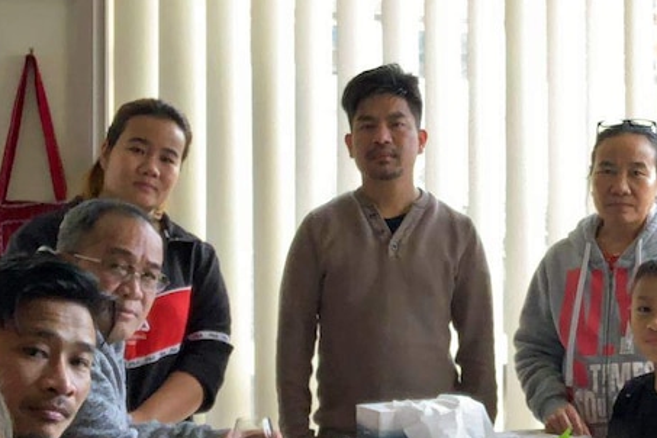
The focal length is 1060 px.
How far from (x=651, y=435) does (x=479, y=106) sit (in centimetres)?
155

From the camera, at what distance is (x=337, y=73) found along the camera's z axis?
345 cm

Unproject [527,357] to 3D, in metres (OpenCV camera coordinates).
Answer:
(0.52, 0.37, 2.76)

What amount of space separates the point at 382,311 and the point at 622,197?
0.71 meters

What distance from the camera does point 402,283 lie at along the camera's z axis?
2867 millimetres

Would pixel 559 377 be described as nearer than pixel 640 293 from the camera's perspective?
No

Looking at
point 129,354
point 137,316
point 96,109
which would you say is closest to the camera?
point 137,316

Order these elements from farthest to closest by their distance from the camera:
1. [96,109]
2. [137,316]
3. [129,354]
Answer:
[96,109], [129,354], [137,316]

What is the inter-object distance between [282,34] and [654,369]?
1.66m

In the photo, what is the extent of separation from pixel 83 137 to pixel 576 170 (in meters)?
1.60

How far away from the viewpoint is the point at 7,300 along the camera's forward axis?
4.99 ft

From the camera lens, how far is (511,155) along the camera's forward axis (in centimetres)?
353

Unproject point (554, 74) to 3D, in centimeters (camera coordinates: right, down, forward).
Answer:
(76, -49, 357)

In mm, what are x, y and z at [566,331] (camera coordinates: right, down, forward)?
(620, 292, 2717)

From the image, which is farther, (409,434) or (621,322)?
(621,322)

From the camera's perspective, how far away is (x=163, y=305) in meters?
2.57

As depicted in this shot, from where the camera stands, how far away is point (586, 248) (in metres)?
2.72

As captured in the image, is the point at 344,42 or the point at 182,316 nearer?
the point at 182,316

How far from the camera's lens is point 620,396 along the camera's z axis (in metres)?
2.40

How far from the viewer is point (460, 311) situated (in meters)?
2.94

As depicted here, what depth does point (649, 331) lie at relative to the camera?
2238 mm

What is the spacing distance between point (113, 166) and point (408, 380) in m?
0.94

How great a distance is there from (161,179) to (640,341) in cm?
122
